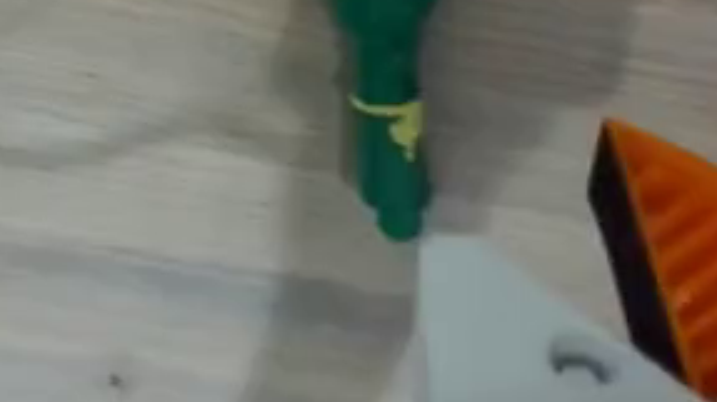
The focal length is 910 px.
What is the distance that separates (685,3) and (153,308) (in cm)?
21.4

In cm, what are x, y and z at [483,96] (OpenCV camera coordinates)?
(4.3, -3.6, 30.8)

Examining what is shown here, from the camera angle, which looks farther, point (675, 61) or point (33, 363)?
point (33, 363)

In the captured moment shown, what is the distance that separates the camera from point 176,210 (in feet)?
1.040

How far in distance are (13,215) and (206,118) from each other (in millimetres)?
74

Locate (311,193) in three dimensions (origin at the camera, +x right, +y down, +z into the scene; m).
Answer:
(-0.016, -0.003, 0.319)

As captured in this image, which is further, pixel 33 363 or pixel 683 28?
pixel 33 363

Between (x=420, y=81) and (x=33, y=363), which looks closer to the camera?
(x=420, y=81)

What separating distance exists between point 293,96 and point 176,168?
4.7cm

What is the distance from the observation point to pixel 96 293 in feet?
1.076

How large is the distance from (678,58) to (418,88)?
9.5 centimetres

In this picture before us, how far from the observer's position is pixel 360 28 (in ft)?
0.879

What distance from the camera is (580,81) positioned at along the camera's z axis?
0.309 meters

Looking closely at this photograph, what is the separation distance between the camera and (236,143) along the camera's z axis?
1.009ft

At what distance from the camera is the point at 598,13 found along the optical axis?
298 mm

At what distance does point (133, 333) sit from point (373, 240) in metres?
0.094

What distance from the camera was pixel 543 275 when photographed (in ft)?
1.128

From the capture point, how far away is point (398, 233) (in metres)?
0.307

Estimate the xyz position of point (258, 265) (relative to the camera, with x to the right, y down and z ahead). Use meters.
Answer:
(-0.036, 0.023, 0.330)

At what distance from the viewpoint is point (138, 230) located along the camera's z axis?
319 mm

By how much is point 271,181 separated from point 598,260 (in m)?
0.127
